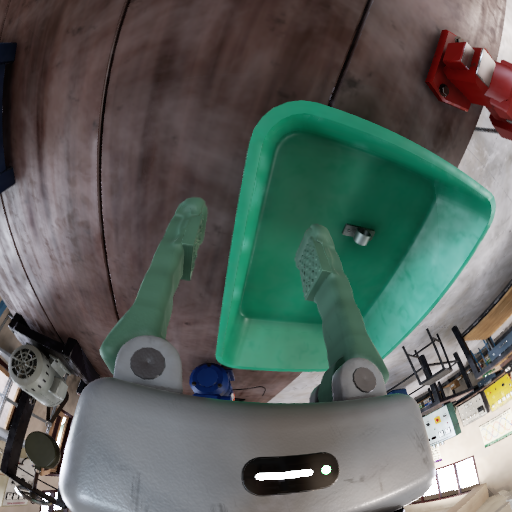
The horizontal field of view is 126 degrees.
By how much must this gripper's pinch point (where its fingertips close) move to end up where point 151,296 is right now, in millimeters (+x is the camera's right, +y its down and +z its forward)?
(-33, 26, -64)

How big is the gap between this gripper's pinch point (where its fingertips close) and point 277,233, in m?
0.240

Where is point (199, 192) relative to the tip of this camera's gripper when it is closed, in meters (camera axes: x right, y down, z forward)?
(-0.083, -0.081, 0.195)

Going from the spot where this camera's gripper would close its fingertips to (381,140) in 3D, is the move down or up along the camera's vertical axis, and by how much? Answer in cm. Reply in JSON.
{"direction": "up", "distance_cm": 9.8}

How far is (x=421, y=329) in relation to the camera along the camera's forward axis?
2.081 metres

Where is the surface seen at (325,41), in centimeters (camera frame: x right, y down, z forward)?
(8.8, -27.1, 19.7)

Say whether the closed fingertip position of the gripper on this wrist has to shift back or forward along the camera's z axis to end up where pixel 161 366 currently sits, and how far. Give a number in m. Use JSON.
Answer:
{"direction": "back", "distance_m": 0.084}

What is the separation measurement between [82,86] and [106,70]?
48mm

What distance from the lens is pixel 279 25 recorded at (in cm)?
18.6

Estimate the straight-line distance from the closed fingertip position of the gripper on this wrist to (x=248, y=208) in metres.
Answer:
0.094

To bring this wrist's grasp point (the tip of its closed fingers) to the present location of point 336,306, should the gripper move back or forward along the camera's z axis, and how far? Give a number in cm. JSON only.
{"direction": "back", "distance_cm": 4.2}

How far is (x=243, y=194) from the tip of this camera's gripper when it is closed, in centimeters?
9.1

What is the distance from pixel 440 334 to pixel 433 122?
10.296ft

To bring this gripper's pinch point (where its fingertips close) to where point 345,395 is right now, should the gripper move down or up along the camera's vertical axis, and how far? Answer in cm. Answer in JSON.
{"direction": "down", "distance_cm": 5.4}

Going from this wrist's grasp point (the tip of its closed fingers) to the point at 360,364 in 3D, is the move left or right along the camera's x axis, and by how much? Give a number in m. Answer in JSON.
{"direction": "right", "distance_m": 0.035}

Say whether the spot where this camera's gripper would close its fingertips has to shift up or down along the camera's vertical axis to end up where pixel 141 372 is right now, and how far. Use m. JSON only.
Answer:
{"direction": "down", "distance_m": 0.042}

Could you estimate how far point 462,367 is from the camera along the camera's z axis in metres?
2.482

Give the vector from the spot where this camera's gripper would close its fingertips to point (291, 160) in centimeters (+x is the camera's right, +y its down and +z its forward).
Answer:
(5.0, -11.8, 16.4)

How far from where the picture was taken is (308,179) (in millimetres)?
316

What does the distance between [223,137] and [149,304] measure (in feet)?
0.902
